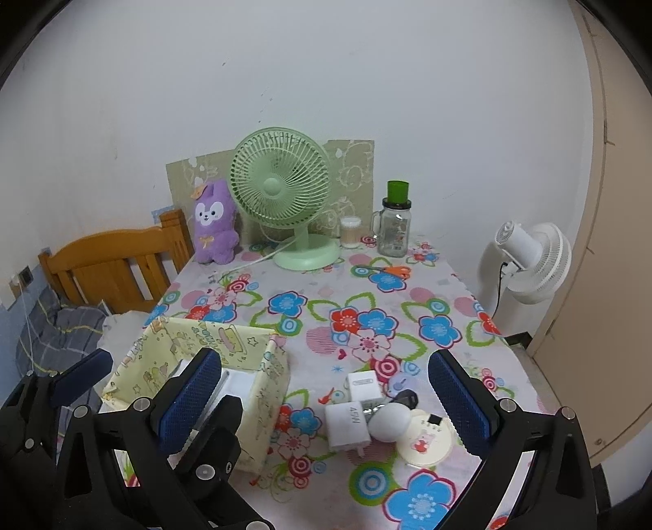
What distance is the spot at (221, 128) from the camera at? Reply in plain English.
Its depth is about 0.539 metres.
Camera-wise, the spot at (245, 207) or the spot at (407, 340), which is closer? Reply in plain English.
I'd say the spot at (407, 340).
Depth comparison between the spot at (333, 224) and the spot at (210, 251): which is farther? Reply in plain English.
The spot at (333, 224) is the more distant one.
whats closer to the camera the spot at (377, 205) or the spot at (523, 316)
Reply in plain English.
the spot at (377, 205)
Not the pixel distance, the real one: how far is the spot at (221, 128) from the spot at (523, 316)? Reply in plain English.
Straight line: 1.536 metres.
